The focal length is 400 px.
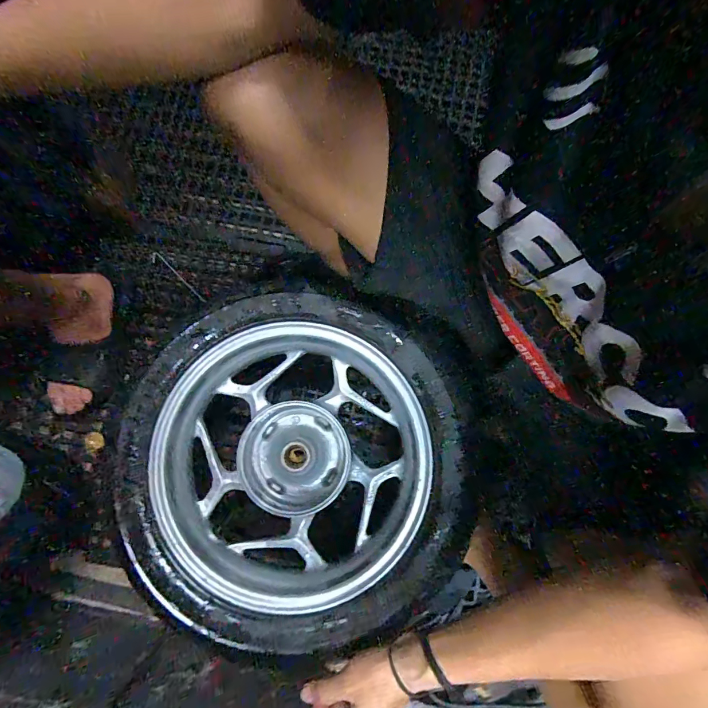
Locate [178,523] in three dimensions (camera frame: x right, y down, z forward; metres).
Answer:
(-0.230, 0.222, 0.528)

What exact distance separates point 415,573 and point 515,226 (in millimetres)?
400

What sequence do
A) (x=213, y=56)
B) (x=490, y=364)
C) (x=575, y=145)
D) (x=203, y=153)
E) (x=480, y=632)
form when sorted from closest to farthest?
1. (x=575, y=145)
2. (x=213, y=56)
3. (x=480, y=632)
4. (x=203, y=153)
5. (x=490, y=364)

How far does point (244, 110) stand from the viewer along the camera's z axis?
35.5 cm

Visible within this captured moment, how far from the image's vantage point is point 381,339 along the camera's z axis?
536mm

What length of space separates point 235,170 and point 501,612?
1.627 ft

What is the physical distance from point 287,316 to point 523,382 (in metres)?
0.305

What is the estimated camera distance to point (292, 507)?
0.567m

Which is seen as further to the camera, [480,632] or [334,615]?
[334,615]

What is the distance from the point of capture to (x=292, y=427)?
23.75 inches

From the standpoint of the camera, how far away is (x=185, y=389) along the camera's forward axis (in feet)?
1.792

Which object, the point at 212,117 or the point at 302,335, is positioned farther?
the point at 302,335

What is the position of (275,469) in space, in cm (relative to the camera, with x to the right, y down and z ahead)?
(-11.4, 16.7, 58.4)

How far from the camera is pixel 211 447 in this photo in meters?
0.570

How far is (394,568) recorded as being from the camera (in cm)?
48.9

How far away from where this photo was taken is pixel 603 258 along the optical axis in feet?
0.866

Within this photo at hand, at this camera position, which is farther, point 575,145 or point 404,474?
point 404,474

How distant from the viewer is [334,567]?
52.5cm

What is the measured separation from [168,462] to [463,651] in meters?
0.412

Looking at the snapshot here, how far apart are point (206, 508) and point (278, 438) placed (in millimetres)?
132

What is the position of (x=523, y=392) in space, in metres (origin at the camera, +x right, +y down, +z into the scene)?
(0.180, 0.040, 0.426)

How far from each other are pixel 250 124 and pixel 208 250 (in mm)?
176

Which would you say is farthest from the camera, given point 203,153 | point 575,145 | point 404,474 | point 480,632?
point 404,474
